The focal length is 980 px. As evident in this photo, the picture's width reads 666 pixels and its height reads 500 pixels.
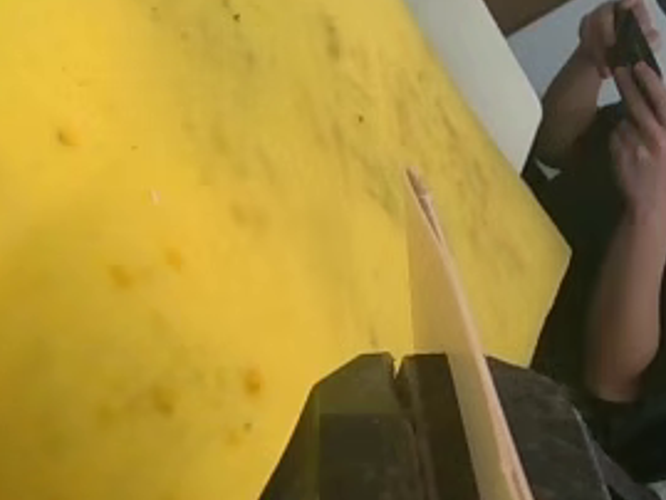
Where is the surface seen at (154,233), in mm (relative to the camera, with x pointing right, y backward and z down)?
(-32, -179, -3)

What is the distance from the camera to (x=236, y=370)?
0.604ft

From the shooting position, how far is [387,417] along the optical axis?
7.2cm

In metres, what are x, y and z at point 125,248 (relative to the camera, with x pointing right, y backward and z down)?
(-0.036, -0.169, 0.000)

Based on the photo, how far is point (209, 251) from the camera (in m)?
0.193

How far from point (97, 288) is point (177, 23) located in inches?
3.37

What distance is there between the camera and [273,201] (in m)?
0.229

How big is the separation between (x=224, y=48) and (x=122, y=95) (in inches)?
2.14

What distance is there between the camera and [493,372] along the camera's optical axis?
0.257 feet

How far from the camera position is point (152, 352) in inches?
6.42

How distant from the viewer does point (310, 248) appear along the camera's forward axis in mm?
236

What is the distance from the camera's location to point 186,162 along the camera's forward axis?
0.200 m

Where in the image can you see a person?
(664, 204)
